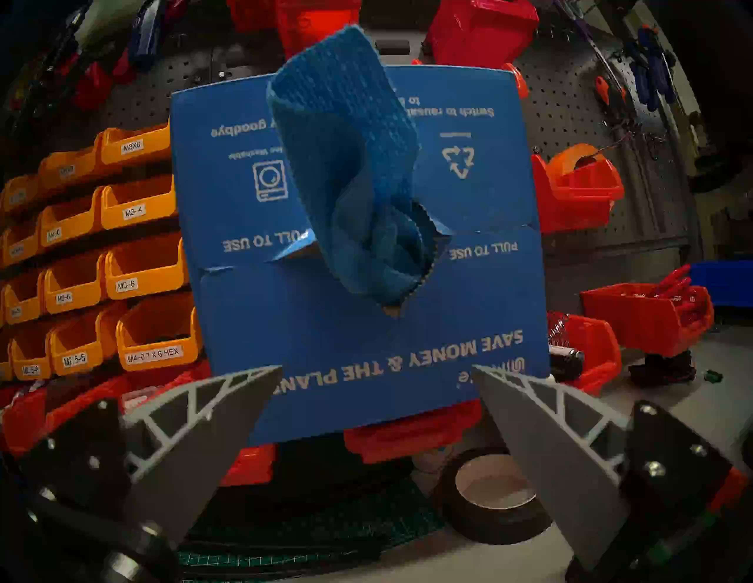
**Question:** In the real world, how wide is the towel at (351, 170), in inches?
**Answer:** Close to 1.8 inches.

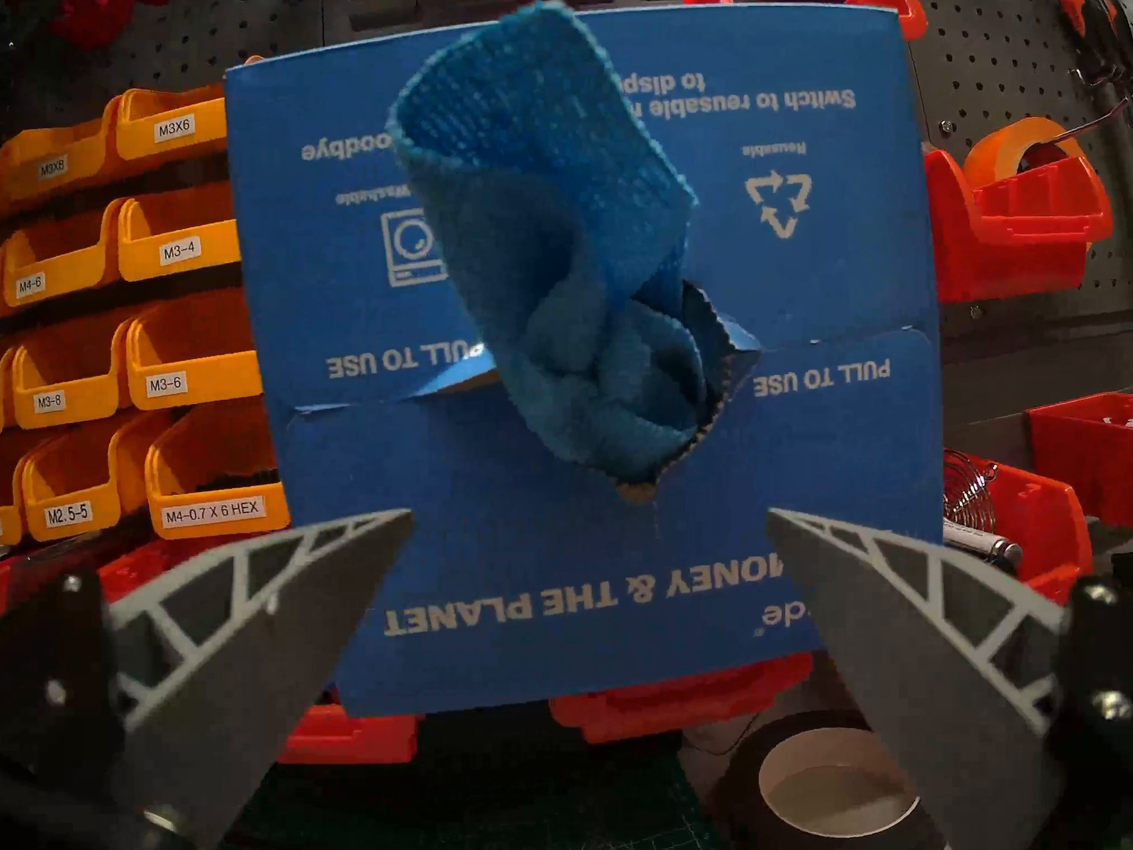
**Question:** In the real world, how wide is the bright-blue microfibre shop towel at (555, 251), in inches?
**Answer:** Close to 1.8 inches.

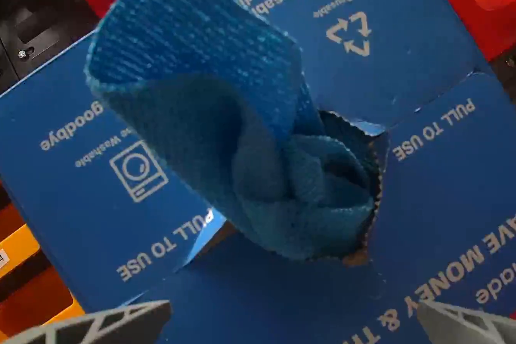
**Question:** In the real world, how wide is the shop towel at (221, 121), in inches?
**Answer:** Close to 1.7 inches.

